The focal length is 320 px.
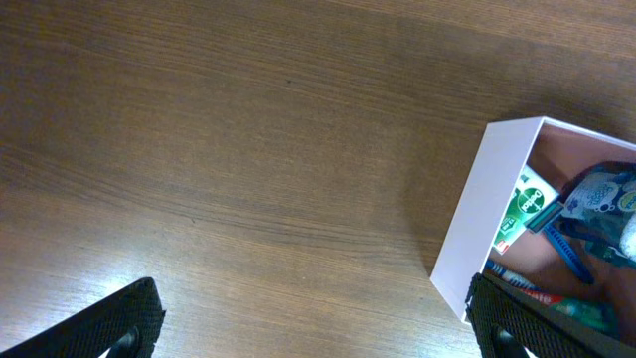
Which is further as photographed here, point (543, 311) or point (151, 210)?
point (151, 210)

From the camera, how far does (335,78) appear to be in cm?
35.9

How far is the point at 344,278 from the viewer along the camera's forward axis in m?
0.382

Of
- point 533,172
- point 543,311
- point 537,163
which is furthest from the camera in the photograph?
point 537,163

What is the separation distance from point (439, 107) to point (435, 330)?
0.262 metres

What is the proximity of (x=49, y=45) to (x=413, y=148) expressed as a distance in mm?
436

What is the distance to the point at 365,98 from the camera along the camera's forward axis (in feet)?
1.179

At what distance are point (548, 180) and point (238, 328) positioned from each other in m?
0.400

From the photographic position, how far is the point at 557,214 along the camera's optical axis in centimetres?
33.0

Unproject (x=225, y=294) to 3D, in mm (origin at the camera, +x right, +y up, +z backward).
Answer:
(-115, -140, -391)

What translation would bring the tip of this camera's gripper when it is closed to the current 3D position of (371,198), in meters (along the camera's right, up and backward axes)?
(0.060, 0.013, -0.276)

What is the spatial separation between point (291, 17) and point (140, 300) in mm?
343

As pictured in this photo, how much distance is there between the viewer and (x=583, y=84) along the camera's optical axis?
0.347m

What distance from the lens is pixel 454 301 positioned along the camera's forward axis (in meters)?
0.310

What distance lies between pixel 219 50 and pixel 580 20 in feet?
1.289

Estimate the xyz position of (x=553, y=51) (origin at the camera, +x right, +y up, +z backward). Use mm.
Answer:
(252, 139, -345)

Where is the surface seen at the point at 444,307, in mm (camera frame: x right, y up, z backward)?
(148, -152, -381)

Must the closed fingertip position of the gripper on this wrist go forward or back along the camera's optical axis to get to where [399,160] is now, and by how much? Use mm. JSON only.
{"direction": "forward", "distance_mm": 270}

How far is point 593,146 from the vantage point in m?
0.347

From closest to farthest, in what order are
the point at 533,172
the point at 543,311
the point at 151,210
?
the point at 543,311, the point at 533,172, the point at 151,210

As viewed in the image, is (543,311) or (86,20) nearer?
(543,311)

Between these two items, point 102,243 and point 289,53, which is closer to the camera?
point 289,53

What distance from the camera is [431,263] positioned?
0.376 m

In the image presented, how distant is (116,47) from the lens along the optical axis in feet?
1.201

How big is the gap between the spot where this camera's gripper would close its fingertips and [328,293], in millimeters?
308

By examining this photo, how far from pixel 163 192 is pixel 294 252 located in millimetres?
171

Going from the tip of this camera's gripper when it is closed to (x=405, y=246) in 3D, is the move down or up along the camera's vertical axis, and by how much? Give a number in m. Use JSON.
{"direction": "down", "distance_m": 0.043}
